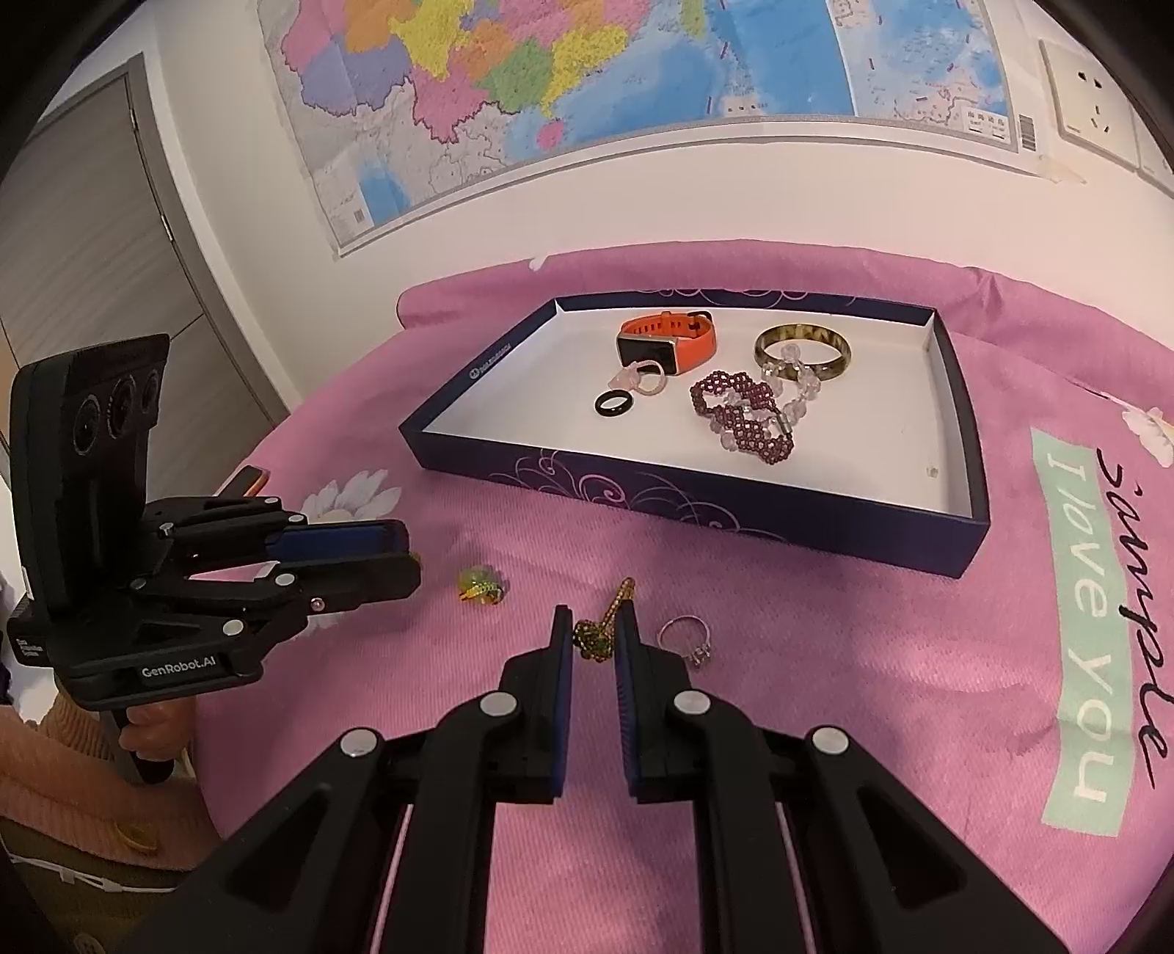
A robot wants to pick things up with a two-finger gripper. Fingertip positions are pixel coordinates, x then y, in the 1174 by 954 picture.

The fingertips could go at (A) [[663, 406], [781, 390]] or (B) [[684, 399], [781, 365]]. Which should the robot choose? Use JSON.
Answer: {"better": "A", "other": "slips"}

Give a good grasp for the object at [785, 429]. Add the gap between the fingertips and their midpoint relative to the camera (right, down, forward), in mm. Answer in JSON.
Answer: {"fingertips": [[702, 429], [815, 397]], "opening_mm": 66, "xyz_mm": [88, -49, 214]}

